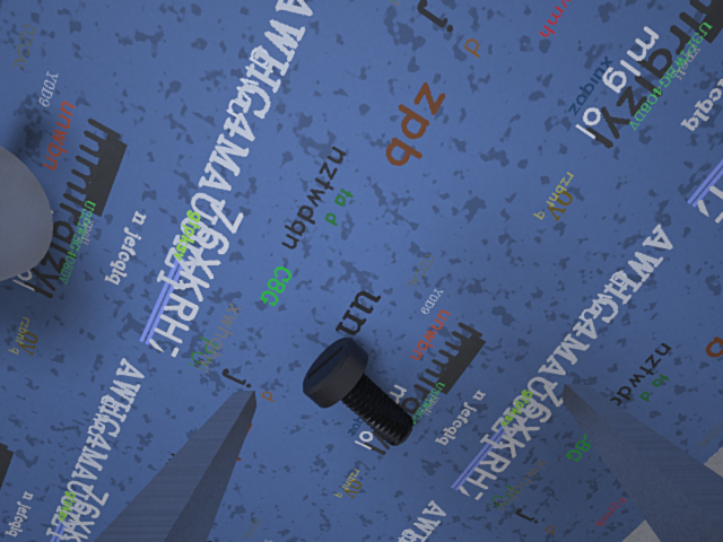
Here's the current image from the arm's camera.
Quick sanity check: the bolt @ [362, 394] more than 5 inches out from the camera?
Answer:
yes
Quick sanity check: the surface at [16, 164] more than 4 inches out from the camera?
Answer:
yes
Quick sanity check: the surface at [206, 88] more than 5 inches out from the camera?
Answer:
yes
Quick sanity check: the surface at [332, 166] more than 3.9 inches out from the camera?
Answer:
yes
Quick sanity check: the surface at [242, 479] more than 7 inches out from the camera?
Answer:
yes
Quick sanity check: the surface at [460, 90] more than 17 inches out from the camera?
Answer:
no
